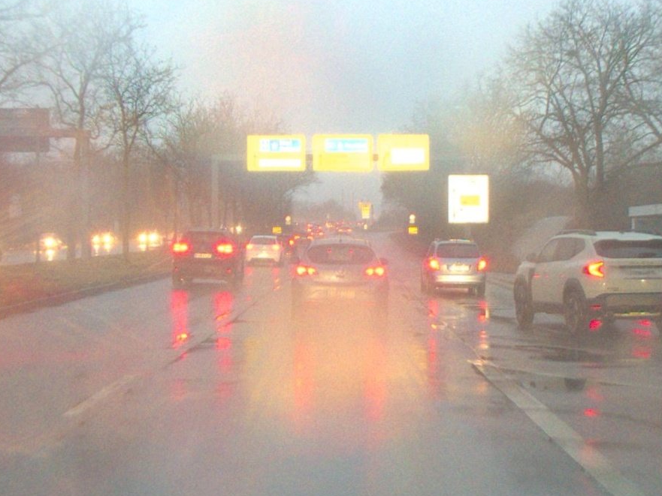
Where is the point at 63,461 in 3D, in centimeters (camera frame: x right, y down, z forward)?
(-184, 141, 842)

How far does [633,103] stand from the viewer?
43.2 metres

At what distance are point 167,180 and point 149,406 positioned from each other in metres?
62.2

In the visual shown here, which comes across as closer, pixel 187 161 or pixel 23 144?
pixel 23 144

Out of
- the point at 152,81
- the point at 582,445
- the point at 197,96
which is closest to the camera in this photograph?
the point at 582,445

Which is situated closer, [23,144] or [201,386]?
[23,144]

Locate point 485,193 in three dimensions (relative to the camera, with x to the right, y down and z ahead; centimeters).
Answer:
(929, -317, 7289)

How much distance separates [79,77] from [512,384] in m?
35.2

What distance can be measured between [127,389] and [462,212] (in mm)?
61550

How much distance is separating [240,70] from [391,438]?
22711mm

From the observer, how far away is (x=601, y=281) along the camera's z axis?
18.6 meters

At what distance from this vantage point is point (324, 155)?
7286cm

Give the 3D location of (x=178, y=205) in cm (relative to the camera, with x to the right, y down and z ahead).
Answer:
(-905, -243, 7248)

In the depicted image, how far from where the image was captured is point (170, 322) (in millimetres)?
72438

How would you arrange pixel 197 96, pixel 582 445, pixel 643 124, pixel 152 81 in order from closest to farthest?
pixel 582 445 → pixel 643 124 → pixel 152 81 → pixel 197 96

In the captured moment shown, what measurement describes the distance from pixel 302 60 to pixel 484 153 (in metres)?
12.1

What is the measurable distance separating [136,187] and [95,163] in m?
24.6

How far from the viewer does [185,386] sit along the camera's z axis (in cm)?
7236

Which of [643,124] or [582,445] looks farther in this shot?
[643,124]

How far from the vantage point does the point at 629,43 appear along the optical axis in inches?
1864

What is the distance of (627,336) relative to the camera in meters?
18.4

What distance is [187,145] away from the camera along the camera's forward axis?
7241 centimetres

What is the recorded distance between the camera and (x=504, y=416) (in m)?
72.1
